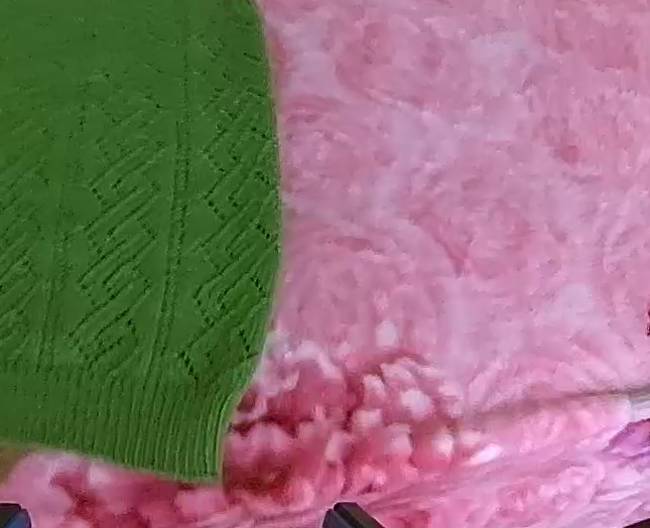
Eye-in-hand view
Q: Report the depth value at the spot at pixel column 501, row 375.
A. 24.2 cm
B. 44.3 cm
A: B
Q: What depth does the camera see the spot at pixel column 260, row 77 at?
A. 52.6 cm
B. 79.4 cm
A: A
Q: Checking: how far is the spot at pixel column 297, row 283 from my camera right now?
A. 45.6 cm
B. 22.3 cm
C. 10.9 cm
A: A
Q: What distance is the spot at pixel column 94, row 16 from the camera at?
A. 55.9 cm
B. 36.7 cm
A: A
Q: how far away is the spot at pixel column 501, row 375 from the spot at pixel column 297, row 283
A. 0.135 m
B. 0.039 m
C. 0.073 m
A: A
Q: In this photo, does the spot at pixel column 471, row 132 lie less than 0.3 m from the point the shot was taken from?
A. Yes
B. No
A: B
